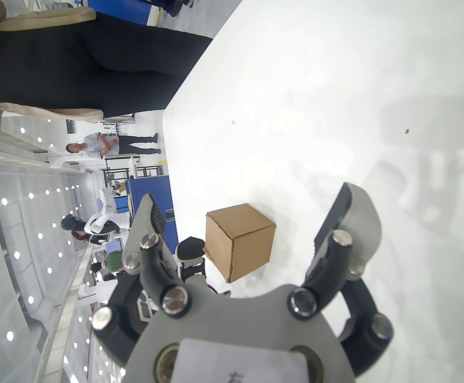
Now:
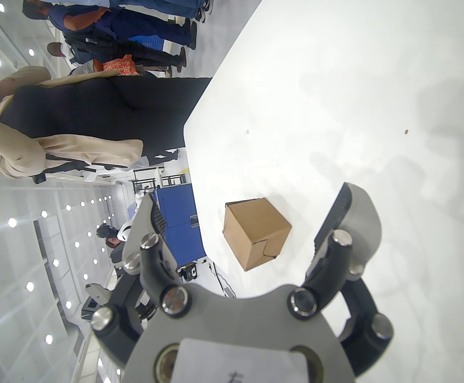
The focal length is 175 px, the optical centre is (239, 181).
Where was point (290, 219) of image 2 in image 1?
[272, 219]
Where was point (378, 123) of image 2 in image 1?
[374, 123]
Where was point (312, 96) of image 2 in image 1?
[305, 90]
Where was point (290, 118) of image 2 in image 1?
[279, 112]
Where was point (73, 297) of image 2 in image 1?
[36, 292]
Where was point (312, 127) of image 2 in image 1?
[302, 124]
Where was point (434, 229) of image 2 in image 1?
[423, 238]
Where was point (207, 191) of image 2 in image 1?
[185, 185]
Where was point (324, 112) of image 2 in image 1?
[316, 108]
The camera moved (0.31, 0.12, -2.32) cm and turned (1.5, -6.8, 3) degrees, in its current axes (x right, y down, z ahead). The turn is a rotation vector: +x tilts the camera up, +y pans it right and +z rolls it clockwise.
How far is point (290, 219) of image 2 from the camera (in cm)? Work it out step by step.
In image 1: (272, 219)
Lens distortion: small
Corrected for the turn = (272, 219) rotated by (-1.5, 6.8, -3) degrees = (297, 223)
Parallax in x = 297 - 290 = 7 px, too small to triangulate
Depth by eye ≈ 28.2 cm
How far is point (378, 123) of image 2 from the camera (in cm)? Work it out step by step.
In image 1: (374, 123)
Lens distortion: small
Corrected for the turn = (374, 123) rotated by (-1.5, 6.8, -3) degrees = (405, 114)
Parallax in x = 405 - 378 = 27 px
Pixels from centre = 405 - 239 = 166 px
Depth = (focal length × move right - pixels from centre × move ahead) / parallax = (175 × 0.31 - 166 × (-2.32)) / 27 = (54.25 - (-385.12)) / 27 = 439.37 / 27 = 16.3 cm
